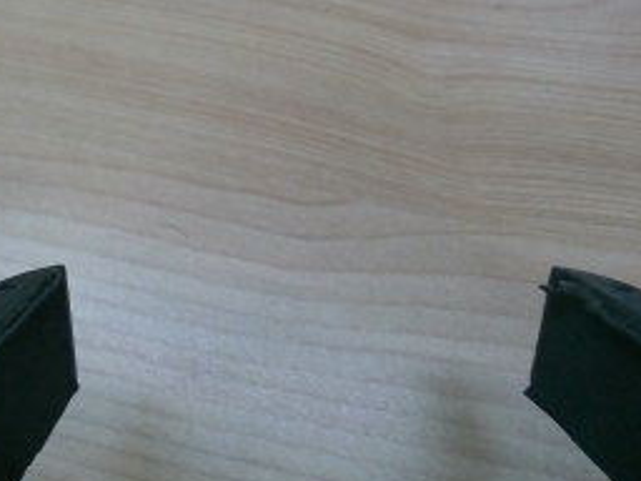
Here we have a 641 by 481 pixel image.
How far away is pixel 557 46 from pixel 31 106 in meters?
0.156

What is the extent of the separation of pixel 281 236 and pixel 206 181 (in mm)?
26

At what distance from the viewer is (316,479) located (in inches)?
4.37

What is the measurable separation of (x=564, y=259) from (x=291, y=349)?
7.0 cm

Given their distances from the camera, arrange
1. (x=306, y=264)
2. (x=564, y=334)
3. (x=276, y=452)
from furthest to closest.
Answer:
(x=306, y=264)
(x=276, y=452)
(x=564, y=334)

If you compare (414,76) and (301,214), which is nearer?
(301,214)

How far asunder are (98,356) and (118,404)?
0.48 inches

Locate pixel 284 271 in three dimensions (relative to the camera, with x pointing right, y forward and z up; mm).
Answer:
(-9, 132, -8)

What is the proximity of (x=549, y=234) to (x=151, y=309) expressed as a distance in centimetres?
9.9

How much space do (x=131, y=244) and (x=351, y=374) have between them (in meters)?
0.062

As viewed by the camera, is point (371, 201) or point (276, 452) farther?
point (371, 201)

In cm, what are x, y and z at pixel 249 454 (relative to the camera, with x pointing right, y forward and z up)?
(-1.5, 11.2, -4.5)

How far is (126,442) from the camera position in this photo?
0.111m

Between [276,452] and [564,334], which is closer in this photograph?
[564,334]

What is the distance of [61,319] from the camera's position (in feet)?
0.270

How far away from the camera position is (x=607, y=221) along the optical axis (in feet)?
0.473

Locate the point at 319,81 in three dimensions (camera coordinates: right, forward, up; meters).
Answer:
(-0.001, 0.161, 0.046)

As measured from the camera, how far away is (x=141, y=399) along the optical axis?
0.378 ft

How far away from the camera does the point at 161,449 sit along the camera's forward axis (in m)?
0.111

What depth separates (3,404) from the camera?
65 millimetres

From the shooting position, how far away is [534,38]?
0.173m

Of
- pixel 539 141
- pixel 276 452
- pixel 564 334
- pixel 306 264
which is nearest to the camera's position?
pixel 564 334

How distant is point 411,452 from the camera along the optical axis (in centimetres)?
11.5
